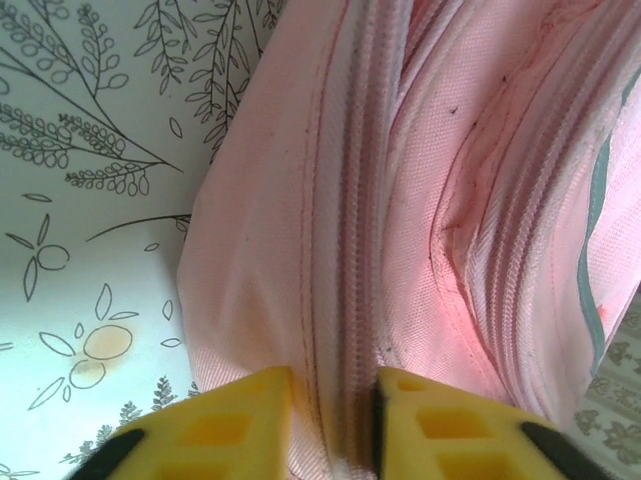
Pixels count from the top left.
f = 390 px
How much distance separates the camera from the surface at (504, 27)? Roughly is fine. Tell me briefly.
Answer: Close to 98 mm.
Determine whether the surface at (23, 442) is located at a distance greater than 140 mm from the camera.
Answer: No.
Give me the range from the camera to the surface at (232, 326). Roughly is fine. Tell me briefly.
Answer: About 106 mm.
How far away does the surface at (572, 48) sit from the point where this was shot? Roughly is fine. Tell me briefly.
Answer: 91 mm, roughly.
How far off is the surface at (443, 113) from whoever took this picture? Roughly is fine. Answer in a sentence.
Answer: That's 100 mm.
